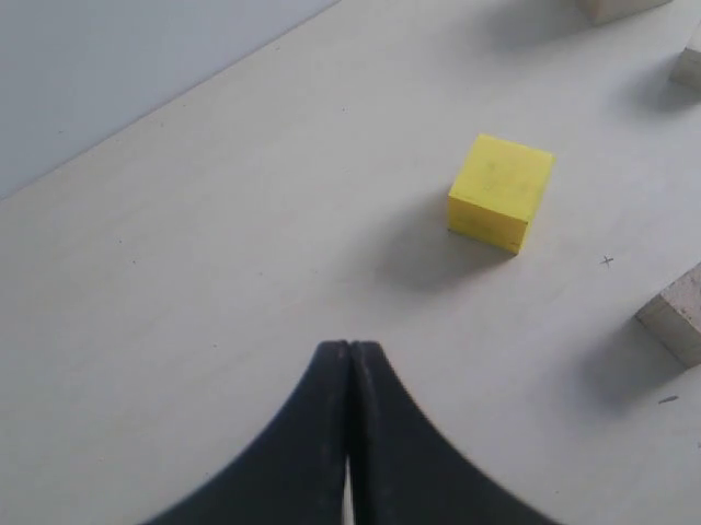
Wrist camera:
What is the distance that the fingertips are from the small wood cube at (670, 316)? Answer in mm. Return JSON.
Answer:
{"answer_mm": 318}
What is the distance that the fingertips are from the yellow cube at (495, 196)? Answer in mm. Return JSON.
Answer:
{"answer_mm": 296}
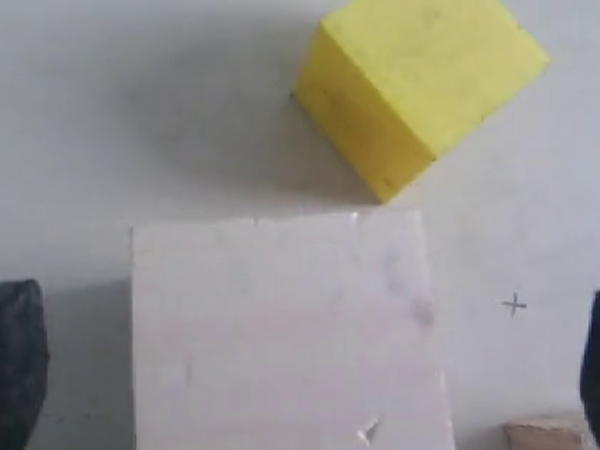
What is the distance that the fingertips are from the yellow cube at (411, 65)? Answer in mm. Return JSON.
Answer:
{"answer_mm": 132}
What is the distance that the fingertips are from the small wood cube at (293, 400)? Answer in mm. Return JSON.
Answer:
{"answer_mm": 65}
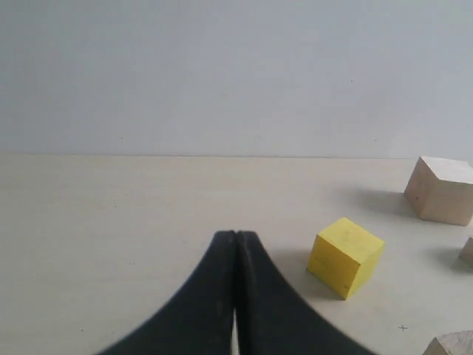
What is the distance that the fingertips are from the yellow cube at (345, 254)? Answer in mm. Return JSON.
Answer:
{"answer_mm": 329}
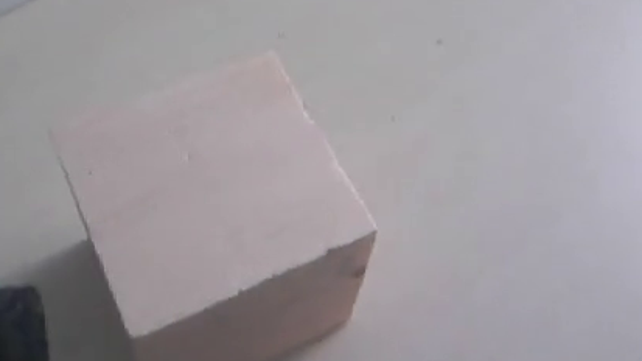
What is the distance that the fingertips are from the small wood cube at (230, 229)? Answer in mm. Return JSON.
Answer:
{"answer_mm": 116}
